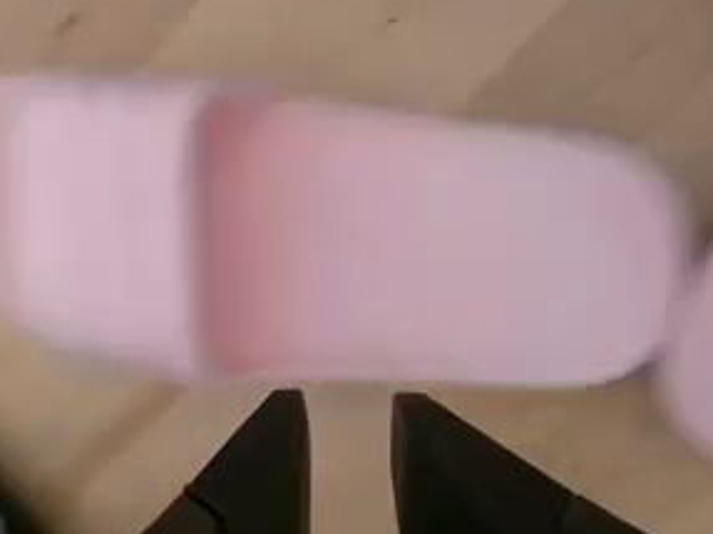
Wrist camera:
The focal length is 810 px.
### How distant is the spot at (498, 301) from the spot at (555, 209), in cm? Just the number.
3.4

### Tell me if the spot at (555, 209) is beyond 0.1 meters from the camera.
yep

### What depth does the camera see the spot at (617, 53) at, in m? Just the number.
0.263

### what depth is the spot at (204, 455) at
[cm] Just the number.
29.0

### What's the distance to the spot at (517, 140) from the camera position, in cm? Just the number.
26.7

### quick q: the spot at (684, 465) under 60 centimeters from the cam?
yep

